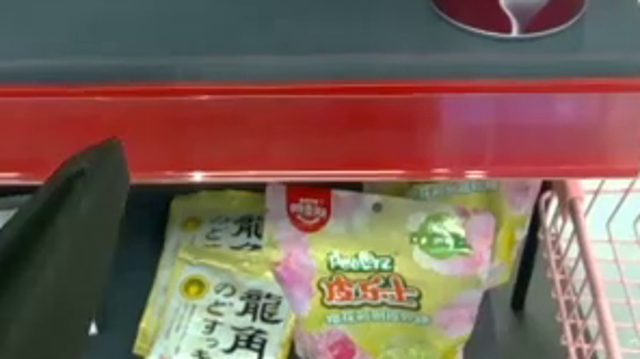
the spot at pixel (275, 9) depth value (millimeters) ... 298
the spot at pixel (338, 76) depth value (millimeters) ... 270
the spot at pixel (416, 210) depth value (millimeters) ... 512
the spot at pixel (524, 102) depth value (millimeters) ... 268
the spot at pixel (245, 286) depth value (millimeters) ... 666
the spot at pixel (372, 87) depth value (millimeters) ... 268
